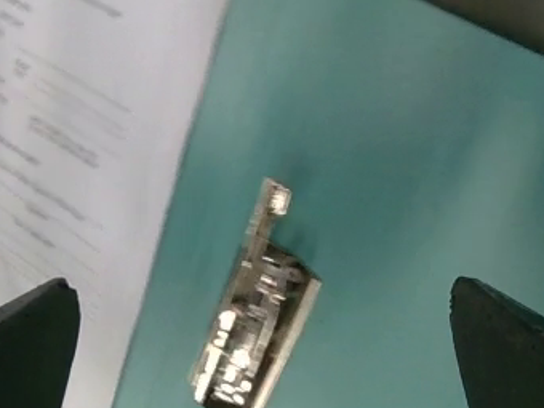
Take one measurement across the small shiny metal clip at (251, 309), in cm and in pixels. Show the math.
Actual span ~ 3.4 cm
Edges: (223, 299), (301, 328)
Apparent span = sqrt((301 - 223)**2 + (328 - 299)**2) = 83 px
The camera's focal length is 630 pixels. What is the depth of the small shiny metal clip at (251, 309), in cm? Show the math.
Distance from the camera = focal length * actual span / apparent span = 630 * 3.4 / 83 = 25.8 cm
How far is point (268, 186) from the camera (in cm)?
23.8
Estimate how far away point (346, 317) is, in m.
0.24
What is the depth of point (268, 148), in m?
0.24
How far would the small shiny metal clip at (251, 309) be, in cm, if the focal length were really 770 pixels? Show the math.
Distance from the camera = focal length * actual span / apparent span = 770 * 3.4 / 83 = 31.5 cm
